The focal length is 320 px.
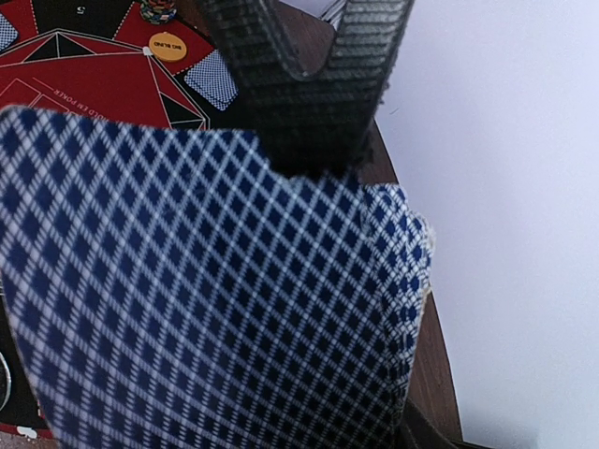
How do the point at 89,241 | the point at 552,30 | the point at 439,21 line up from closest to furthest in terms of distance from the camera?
the point at 89,241
the point at 552,30
the point at 439,21

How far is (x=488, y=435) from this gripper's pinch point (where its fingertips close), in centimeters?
56.8

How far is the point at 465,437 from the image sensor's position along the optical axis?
0.445 m

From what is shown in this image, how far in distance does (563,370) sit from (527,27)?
54.1cm

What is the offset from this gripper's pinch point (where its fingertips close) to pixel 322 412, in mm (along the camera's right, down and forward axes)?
(2, -16, -35)

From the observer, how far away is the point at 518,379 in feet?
1.282

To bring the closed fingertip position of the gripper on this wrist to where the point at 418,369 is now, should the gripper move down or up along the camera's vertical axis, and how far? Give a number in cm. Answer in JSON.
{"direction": "down", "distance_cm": 16.3}

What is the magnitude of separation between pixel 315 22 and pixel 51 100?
53.9 centimetres

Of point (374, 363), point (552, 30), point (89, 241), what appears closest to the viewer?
point (89, 241)

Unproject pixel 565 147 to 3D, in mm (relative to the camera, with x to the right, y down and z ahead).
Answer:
(376, -107, 341)

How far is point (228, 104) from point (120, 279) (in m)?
0.345

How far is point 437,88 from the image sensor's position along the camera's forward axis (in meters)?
0.487

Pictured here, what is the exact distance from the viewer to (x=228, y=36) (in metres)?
0.045

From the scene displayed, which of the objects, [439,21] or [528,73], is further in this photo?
[439,21]

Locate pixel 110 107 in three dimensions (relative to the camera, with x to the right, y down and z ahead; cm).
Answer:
(-18.5, -11.0, 25.2)

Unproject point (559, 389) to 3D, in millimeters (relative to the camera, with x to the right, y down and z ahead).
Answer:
(400, 264, 337)

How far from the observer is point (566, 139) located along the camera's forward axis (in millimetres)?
339

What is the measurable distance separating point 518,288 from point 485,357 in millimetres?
131

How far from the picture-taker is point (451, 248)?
1.595 feet

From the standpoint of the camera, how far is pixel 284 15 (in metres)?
0.512

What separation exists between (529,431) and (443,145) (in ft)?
1.716

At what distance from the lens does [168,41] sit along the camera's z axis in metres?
0.315

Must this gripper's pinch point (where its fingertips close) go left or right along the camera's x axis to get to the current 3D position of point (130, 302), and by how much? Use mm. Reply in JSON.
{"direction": "left", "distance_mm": 28}

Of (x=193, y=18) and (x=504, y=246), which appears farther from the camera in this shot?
(x=504, y=246)

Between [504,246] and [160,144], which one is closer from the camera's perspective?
[160,144]

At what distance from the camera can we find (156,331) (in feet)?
0.143

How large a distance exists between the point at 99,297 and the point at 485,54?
576 mm
